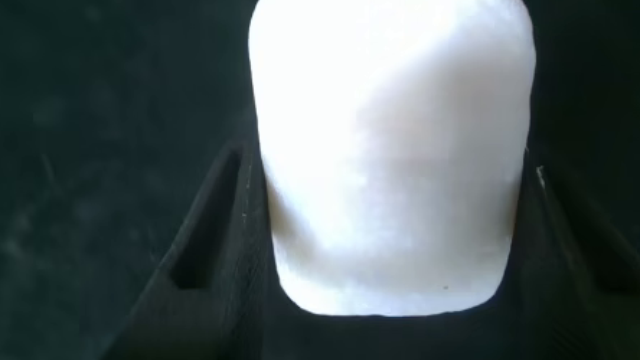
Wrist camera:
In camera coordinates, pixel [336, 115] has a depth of 0.106 m.
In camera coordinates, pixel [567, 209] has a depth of 0.105 m.
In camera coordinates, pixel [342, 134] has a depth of 0.108 m.
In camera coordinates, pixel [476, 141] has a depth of 0.107 m.
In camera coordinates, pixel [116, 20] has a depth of 0.107 m.
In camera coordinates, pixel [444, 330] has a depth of 0.156 m.
